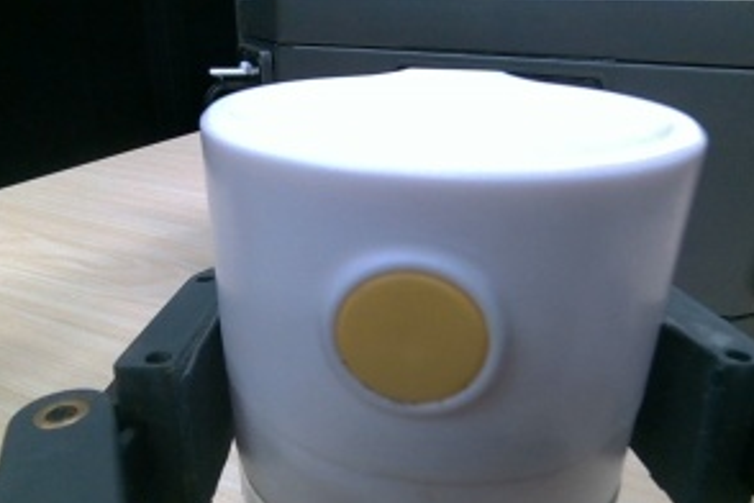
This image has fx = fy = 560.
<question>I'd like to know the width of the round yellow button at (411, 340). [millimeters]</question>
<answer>approximately 15 millimeters</answer>
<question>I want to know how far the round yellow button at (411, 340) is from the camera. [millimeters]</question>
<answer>approximately 56 millimeters</answer>
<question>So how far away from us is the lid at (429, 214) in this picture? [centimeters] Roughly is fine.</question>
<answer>approximately 5 centimeters</answer>
